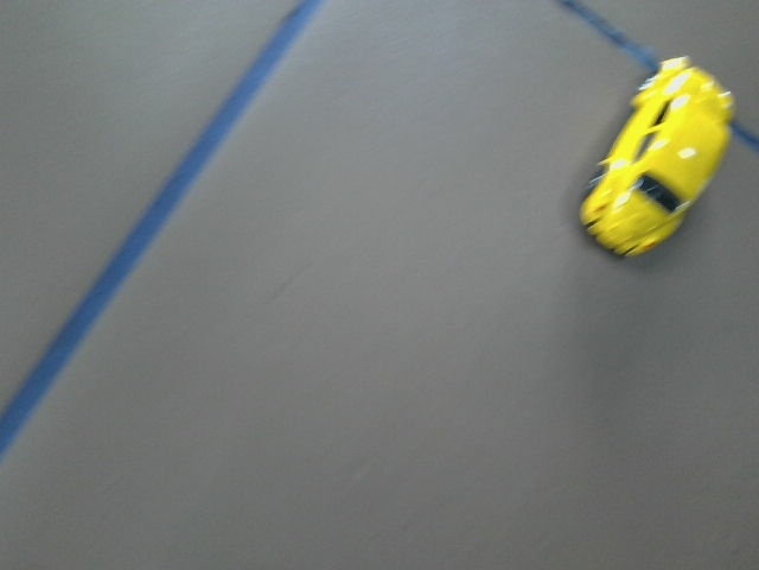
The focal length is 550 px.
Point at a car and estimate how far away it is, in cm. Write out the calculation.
Pixel: (662, 160)
Edge pixels: (618, 137), (706, 184)
Size in pixels = √((706 - 618)² + (184 - 137)²) = 100 px
Physical size ≈ 5.0 cm
Depth = focal length × physical size / size in pixels = 550 × 5.0 / 100 = 27.5 cm
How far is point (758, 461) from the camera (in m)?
0.289
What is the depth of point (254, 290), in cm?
25.8
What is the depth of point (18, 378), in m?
0.233
